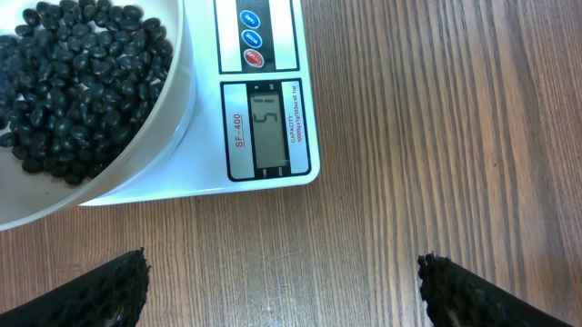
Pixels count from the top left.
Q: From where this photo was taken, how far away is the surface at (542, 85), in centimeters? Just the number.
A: 23.3
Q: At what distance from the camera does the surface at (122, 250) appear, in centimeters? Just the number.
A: 20.9
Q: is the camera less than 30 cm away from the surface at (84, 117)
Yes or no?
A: Yes
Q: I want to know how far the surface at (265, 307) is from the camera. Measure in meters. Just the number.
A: 0.210
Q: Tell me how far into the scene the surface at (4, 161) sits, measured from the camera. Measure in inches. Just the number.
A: 6.6
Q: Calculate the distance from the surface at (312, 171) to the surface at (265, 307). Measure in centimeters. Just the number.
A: 10.3
